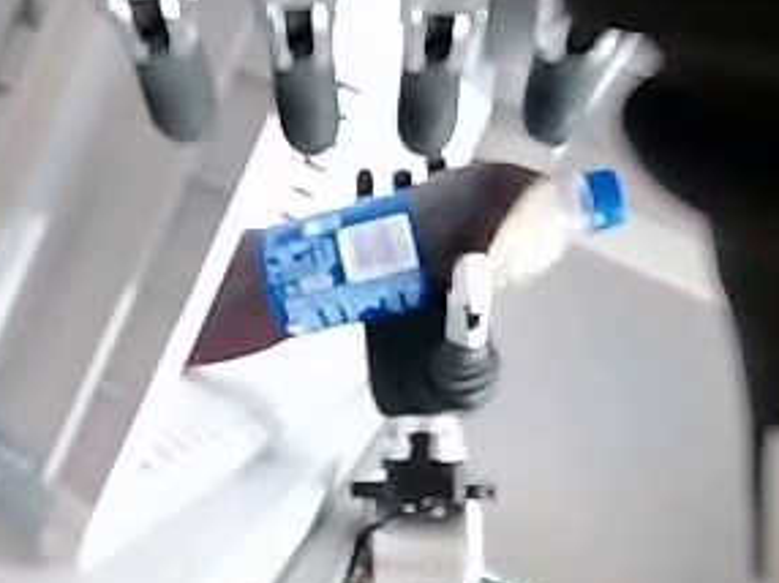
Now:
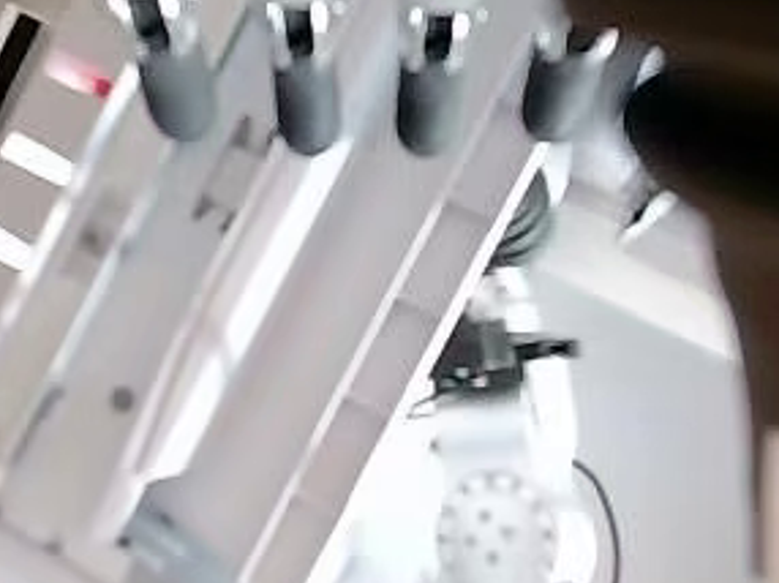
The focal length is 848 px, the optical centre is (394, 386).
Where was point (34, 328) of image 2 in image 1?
out of view
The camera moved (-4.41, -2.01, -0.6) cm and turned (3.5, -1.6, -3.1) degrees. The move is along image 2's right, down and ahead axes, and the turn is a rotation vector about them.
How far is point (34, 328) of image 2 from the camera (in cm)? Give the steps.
Match in image 1: out of view, so can't triangulate
Depth: about 24.2 cm
